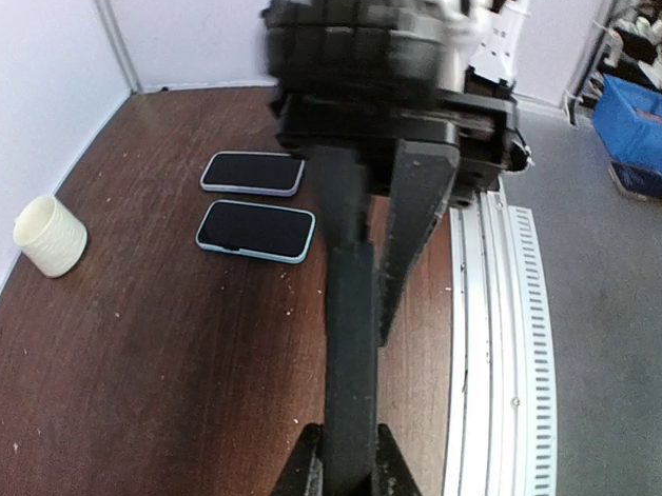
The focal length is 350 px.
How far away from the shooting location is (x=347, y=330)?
8.0 cm

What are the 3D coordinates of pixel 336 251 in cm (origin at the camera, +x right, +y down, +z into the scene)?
(0.1, 0.1, 9.0)

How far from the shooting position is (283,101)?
0.137 metres

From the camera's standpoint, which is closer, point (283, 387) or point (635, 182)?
point (283, 387)

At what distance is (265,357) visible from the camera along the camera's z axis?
1.207ft

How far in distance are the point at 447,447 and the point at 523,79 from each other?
0.680 metres

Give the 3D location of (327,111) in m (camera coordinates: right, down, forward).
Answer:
(-0.002, -0.053, 0.131)

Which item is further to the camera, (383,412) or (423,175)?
(383,412)

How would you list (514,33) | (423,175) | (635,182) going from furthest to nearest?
(635,182) > (514,33) > (423,175)

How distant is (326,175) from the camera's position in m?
0.131

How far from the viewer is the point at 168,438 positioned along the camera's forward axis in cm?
31.7

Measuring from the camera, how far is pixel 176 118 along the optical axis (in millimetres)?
628

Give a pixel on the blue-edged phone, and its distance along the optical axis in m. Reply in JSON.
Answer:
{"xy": [255, 230], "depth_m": 0.448}

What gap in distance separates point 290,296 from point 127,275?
0.235 meters

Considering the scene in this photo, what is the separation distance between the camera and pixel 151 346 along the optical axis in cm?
37.6

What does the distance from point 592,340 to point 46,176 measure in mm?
942

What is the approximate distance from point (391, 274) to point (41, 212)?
54.6 centimetres

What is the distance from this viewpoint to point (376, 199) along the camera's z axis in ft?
1.580
